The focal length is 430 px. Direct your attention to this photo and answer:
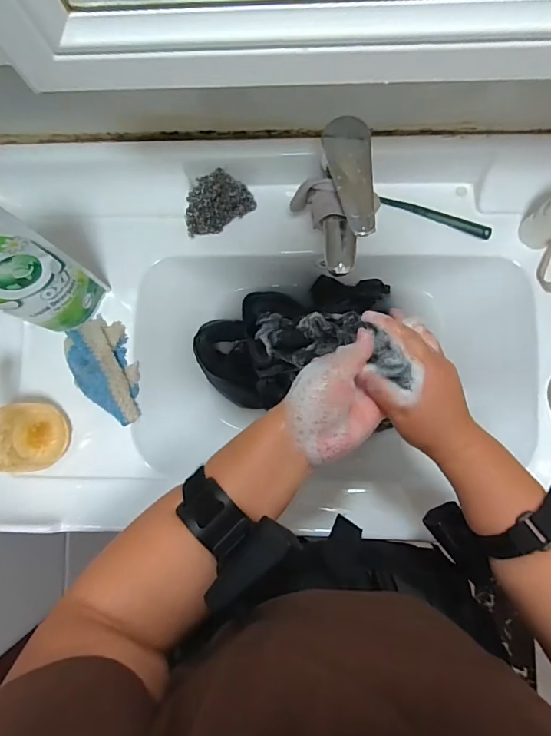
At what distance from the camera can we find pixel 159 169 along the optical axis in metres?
0.536

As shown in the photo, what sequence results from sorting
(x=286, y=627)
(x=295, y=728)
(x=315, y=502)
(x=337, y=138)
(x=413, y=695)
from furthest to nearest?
(x=315, y=502) → (x=337, y=138) → (x=286, y=627) → (x=413, y=695) → (x=295, y=728)

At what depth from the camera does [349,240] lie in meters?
0.426

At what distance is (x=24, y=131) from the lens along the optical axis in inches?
20.29

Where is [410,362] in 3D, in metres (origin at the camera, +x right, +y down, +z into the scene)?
(0.113, -0.005, 0.357)

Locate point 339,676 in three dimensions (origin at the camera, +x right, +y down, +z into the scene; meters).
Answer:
(0.036, 0.175, 0.243)

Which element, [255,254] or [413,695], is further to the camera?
[255,254]

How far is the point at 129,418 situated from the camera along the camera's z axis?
0.528 m

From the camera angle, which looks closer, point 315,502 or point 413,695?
point 413,695

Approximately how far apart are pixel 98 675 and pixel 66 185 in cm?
52.6

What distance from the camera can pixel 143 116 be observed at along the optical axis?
493 millimetres

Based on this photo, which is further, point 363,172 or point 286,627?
point 363,172

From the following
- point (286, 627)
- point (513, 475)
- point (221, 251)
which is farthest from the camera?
point (221, 251)

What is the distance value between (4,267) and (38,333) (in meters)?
0.162

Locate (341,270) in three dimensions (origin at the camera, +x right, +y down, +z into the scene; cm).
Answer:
(6.6, -9.7, 42.5)

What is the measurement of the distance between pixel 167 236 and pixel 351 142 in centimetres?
27.5

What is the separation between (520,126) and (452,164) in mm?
76

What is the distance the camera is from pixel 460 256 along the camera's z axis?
55.9 centimetres

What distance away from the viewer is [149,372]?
55.8 centimetres

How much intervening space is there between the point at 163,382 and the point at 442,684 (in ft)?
1.422

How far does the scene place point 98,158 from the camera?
1.734 feet

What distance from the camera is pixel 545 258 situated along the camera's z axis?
52.8 cm

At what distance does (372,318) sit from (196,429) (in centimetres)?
31.0
